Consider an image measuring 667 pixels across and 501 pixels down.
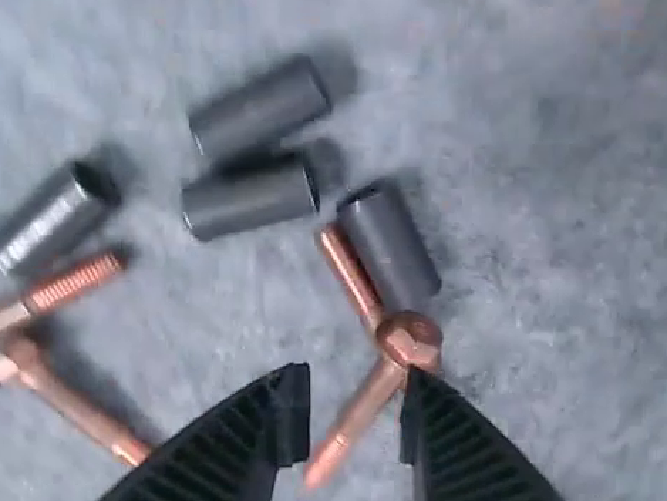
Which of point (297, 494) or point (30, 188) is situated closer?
point (30, 188)

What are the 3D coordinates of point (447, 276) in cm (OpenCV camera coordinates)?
(3.5, 0.8, 19.3)

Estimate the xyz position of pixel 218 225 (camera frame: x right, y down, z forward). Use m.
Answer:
(-0.031, -0.007, 0.174)

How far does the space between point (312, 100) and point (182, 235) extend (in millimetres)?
58

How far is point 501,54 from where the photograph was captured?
0.175 metres

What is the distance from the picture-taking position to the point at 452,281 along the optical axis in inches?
7.63

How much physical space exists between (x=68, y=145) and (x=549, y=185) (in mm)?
137

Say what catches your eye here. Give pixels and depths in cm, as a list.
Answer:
- sleeve (390, 242): 17.3 cm

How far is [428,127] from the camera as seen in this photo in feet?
0.593

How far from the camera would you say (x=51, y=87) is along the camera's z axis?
18.0 centimetres

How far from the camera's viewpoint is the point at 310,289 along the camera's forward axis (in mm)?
196

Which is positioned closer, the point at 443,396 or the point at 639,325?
the point at 443,396

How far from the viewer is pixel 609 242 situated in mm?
189

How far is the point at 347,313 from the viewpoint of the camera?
19.8 centimetres

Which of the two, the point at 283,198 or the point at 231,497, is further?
the point at 283,198

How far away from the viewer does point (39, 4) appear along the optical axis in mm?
174

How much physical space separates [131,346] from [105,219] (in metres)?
0.041

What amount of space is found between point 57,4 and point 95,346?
9.8 cm
